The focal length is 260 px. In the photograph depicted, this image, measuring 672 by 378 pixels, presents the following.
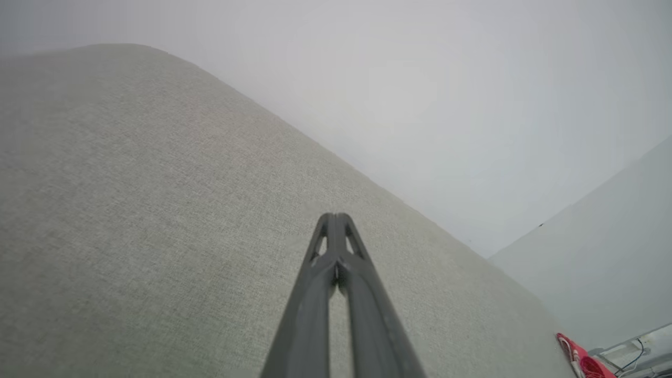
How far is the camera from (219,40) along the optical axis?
1.805 ft

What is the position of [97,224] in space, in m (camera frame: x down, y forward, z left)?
(0.030, 0.167, 0.159)

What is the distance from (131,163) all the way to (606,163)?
0.954 m

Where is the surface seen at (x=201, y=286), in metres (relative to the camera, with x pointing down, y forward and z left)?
(0.075, 0.179, 0.093)

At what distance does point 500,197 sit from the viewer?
70.1cm

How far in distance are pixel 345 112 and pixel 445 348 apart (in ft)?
1.622

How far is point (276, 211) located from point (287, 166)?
9.0 cm

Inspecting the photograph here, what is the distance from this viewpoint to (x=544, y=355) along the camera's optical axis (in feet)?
1.233

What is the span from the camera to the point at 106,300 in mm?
146

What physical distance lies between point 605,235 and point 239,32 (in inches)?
47.11

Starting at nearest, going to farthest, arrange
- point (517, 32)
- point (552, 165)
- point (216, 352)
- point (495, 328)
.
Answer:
point (216, 352), point (495, 328), point (517, 32), point (552, 165)

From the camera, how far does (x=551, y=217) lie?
72.6 cm

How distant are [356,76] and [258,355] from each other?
538mm

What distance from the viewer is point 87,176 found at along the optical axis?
18.7 centimetres

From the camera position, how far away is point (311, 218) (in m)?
0.286

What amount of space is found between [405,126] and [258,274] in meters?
0.516

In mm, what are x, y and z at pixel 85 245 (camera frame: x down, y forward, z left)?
(41, 157, 157)

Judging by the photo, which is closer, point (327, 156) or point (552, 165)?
point (327, 156)

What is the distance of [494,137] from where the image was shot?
609 mm

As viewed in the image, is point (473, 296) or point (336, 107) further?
point (336, 107)

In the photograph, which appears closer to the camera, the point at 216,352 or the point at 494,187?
the point at 216,352

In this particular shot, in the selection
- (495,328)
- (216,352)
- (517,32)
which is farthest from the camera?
(517,32)

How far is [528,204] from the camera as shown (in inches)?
27.78
